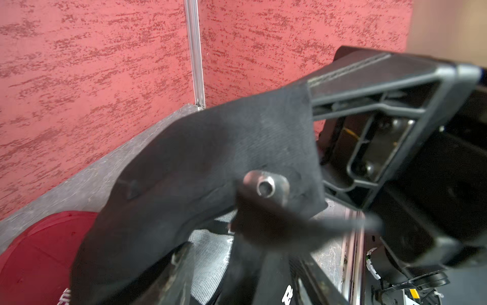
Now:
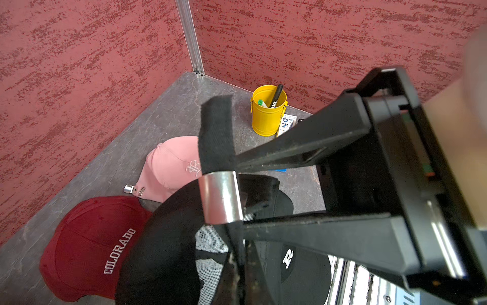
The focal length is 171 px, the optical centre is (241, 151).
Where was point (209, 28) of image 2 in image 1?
[216, 69]
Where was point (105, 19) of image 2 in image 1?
[125, 46]
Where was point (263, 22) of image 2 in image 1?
[264, 68]
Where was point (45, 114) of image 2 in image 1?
[40, 117]
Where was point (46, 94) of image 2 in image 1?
[49, 98]
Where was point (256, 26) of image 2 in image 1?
[257, 71]
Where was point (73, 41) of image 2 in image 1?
[91, 57]
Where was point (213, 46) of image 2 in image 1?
[217, 85]
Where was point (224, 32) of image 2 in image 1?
[229, 73]
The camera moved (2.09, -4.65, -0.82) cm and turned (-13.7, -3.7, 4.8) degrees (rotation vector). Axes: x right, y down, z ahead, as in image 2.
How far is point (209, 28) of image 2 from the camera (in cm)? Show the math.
Same point in image 1: (216, 69)
Lens distortion: small, but non-square pixels can throw off triangulation
Depth ≈ 62.5 cm
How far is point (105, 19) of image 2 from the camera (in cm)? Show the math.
Same point in image 1: (125, 46)
Lens distortion: small, but non-square pixels can throw off triangulation
Depth ≈ 43.1 cm
